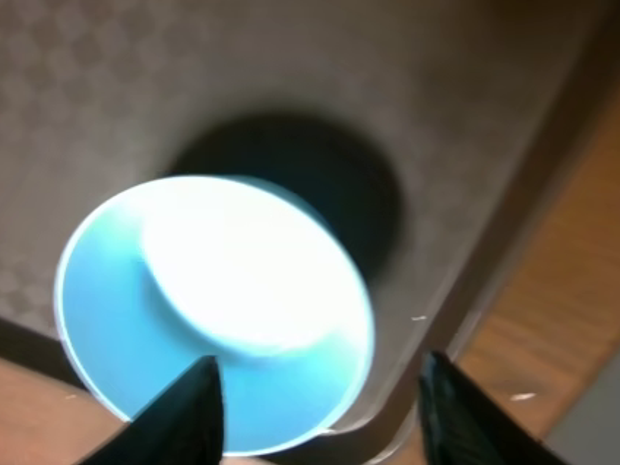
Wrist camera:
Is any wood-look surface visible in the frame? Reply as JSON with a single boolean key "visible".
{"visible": true}
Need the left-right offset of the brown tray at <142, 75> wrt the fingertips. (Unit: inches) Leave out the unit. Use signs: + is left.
2.8
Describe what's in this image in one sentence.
A blurry wrist-camera view of a light blue bowl over a dark brownish tray with a checkered pattern, with a wooden surface around it and two black gripper fingers at the bottom edge.
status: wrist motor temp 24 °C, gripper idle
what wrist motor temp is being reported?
The wrist motor temp is reported as 24 °C.
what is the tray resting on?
The tray is on a brown wooden surface.
